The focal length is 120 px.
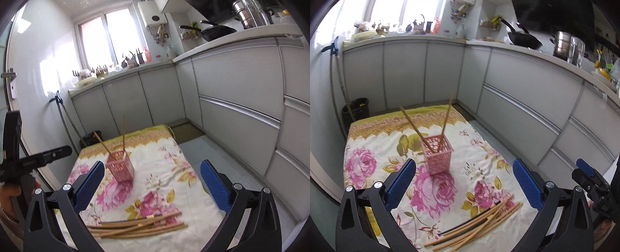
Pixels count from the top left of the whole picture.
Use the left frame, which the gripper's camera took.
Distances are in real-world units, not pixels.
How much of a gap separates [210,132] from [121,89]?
0.961 m

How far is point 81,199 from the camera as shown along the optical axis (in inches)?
2.47

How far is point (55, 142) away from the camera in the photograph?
0.691 meters

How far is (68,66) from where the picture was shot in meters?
1.089

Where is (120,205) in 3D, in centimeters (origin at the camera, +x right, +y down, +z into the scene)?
(-10.3, 24.8, 31.5)

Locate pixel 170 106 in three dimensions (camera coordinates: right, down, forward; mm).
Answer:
(196, -247, 1332)

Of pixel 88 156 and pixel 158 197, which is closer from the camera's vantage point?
pixel 158 197

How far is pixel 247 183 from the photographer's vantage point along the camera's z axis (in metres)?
0.485

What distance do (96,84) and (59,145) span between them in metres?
0.714

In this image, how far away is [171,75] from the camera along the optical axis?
1203 mm

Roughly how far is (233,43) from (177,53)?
4.335 ft

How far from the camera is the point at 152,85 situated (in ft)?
3.972

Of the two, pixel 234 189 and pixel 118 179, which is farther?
pixel 118 179

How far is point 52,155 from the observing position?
0.433 feet

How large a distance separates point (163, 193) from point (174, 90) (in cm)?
114.7

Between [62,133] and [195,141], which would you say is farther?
[195,141]

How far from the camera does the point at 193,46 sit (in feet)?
4.251
